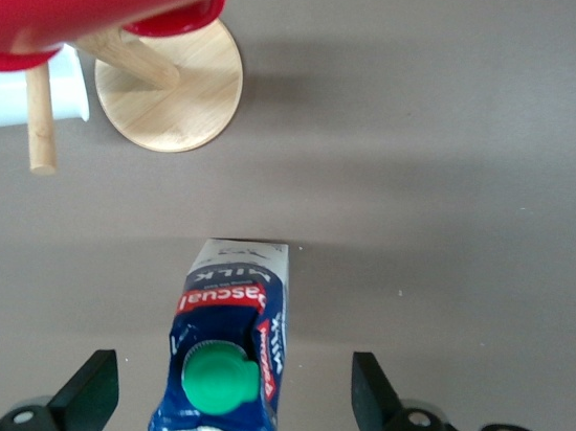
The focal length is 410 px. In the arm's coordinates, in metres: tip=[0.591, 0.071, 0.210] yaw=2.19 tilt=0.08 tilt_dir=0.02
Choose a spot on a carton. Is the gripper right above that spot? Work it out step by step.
Carton: pixel (231, 364)
Going straight down, the gripper lands at: (239, 349)
Offset right in the image: about -0.003 m
Offset up in the image: about -0.005 m
Image right, in the arm's axes = (cos(yaw), sin(yaw)) = (cos(2.19), sin(2.19)) = (-0.580, 0.814)
Image up, in the arm's axes = (-sin(yaw), cos(yaw)) = (-0.814, -0.580)
Move = offset right * image right + offset up * image up = -0.003 * (-0.580, 0.814) + (-0.005) * (-0.814, -0.580) = (0.006, 0.000) m
Goal = tip + move = (0.591, 0.071) + (0.006, 0.000) = (0.597, 0.071) m
Length of the move = sqrt(0.006^2 + 0.000^2) = 0.006 m
Lined up (within 0.02 m)? 0.006 < 0.02, so yes
